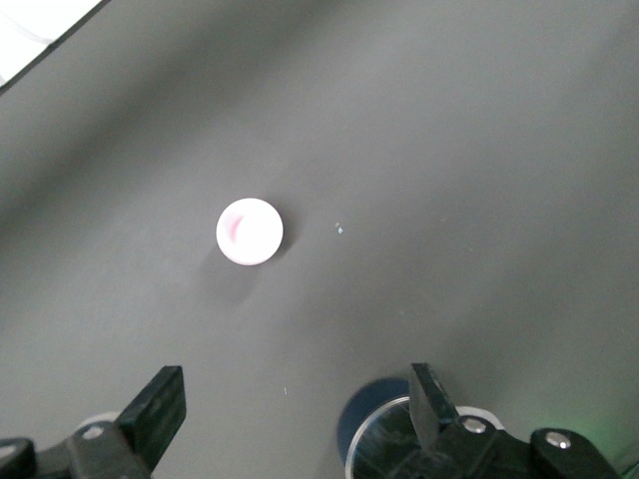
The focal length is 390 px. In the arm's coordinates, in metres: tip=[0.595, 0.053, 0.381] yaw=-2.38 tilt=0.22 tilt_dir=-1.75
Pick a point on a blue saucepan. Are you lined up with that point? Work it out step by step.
Blue saucepan: pixel (385, 439)
Where the gripper would land: (268, 300)
Gap right in the image ≈ 0.145 m
Gap up in the image ≈ -0.181 m
Image right, in the arm's axes = (cos(yaw), sin(yaw)) = (cos(-2.38), sin(-2.38)) = (-0.724, -0.690)
Image up, in the arm's axes = (-sin(yaw), cos(yaw)) = (0.690, -0.724)
Move = gap right * image right + gap up * image up = 0.145 * (-0.724, -0.690) + (-0.181) * (0.690, -0.724) = (-0.230, 0.031) m
Goal = tip + move = (0.595, 0.053) + (-0.230, 0.031) = (0.365, 0.084) m
Distance to move = sqrt((-0.230)^2 + 0.031^2) = 0.232 m
Lined up (within 0.02 m)? 0.232 >= 0.02, so no
